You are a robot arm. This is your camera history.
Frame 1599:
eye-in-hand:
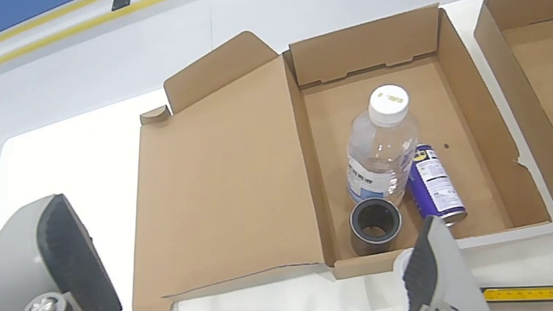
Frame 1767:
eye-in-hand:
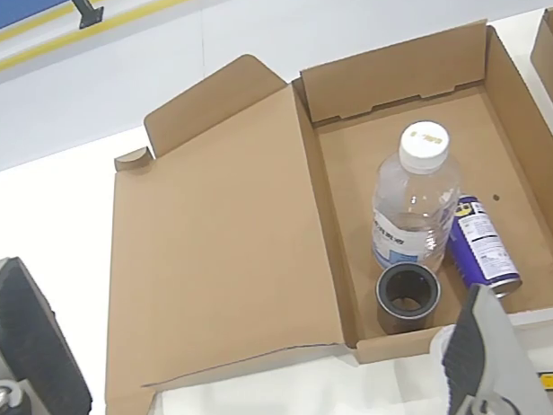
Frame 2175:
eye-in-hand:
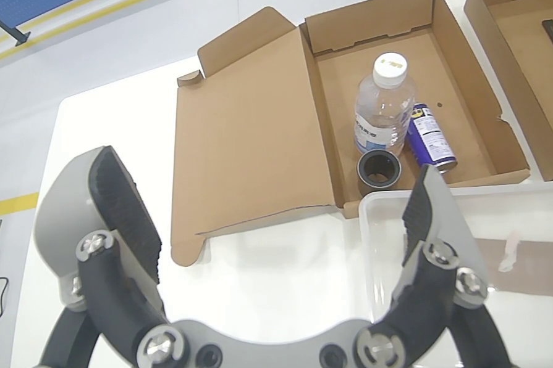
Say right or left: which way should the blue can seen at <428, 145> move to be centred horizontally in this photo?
Left.

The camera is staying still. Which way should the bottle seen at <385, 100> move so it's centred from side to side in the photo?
Left.

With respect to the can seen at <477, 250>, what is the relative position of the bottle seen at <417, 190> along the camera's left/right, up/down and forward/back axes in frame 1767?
3.3 inches left; 1.5 inches up; 3.1 inches back.

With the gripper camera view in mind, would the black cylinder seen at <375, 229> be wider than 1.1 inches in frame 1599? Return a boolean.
True

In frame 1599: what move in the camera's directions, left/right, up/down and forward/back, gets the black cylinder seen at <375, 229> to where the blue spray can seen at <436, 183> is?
2.7 inches right; 2.0 inches up; 0.1 inches forward.

